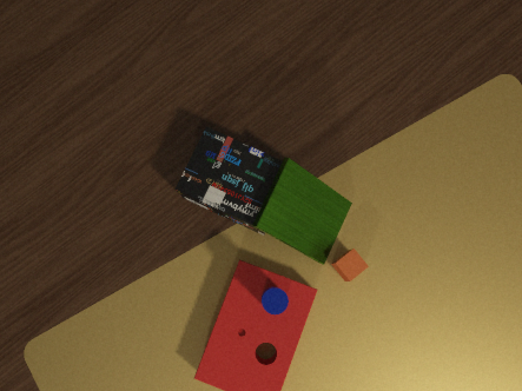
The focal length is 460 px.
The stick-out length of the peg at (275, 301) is 3.8 centimetres.
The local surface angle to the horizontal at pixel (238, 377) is 0°.
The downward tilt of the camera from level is 79°.
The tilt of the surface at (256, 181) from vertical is 90°.
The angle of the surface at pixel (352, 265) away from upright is 90°.
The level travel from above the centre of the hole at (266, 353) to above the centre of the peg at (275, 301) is 3.8 centimetres.
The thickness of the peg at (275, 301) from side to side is 1.7 centimetres.
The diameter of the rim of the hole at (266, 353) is 1.5 centimetres.
